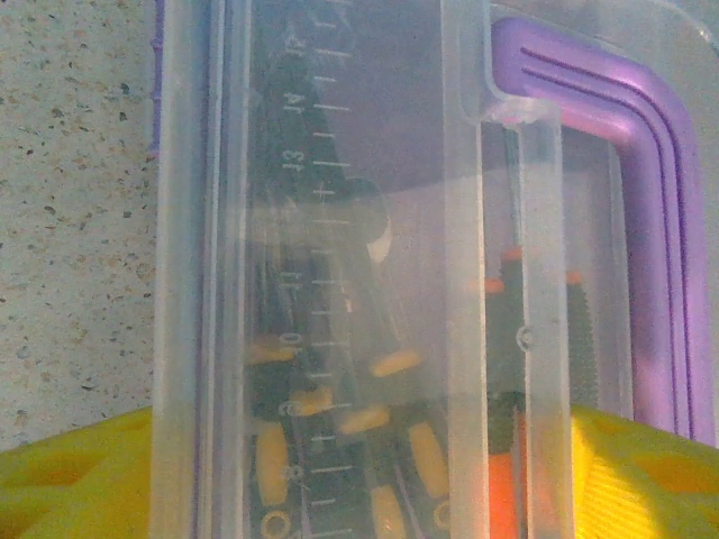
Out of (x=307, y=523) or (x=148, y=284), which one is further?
(x=148, y=284)

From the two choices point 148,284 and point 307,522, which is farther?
point 148,284

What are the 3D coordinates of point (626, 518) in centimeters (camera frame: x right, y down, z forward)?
(3.6, 3.4, 5.9)

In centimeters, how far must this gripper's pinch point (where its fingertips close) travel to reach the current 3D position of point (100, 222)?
13.8

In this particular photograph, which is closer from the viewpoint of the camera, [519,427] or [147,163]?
[519,427]

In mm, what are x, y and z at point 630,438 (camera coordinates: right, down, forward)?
(46, 29, 73)

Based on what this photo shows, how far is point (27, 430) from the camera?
0.506 feet

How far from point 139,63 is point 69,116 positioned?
0.036 meters

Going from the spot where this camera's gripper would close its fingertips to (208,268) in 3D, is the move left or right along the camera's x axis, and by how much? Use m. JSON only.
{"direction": "left", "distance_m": 0.026}

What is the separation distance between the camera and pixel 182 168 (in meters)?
0.072

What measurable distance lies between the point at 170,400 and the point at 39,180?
141mm

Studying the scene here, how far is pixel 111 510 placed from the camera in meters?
0.060

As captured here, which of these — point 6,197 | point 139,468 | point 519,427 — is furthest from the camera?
point 6,197

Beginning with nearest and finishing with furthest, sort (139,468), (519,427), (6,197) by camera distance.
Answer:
(139,468), (519,427), (6,197)

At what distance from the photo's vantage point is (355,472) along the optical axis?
0.248 ft

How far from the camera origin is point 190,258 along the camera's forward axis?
0.069m

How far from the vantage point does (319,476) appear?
74 mm

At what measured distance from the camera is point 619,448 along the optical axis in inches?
2.74

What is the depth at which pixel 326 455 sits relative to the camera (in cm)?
7.4

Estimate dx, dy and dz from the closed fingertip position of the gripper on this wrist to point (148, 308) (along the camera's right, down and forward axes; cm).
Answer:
(-8.6, -1.8, 8.2)

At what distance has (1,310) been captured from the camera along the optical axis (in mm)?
153

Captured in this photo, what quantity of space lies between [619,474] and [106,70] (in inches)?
8.24

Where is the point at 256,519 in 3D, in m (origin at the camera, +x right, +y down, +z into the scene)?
(-0.016, 0.040, 0.069)

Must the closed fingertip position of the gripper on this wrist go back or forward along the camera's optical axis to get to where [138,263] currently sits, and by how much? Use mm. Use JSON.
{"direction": "forward", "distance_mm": 81}

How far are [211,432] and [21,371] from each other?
131mm

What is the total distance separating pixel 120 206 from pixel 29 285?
0.043 m
